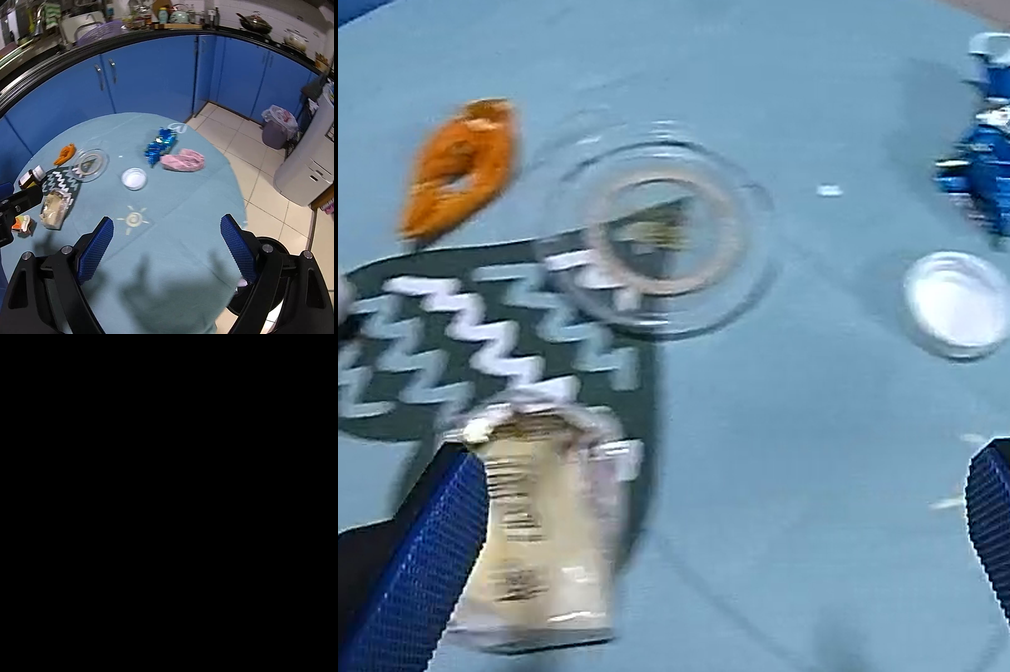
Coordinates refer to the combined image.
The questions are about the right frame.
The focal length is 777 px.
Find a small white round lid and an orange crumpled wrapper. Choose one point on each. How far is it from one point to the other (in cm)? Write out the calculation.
Small white round lid: pixel (961, 304), depth ≈ 27.7 cm
Orange crumpled wrapper: pixel (460, 169), depth ≈ 29.0 cm
Offset across the image ≈ 19.8 cm
Depth offset = 29.0 − 27.7 = 1.3 cm
Distance = √(offset across the image² + depth offset²) = √(19.8² + 1.3²) = 19.8 cm
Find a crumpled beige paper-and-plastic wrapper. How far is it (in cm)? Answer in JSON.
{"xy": [547, 539], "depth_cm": 19.9}
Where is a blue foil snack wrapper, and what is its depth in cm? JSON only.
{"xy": [1005, 145], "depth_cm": 30.3}
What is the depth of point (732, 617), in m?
0.22
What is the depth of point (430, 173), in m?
0.28
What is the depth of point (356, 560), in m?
0.08
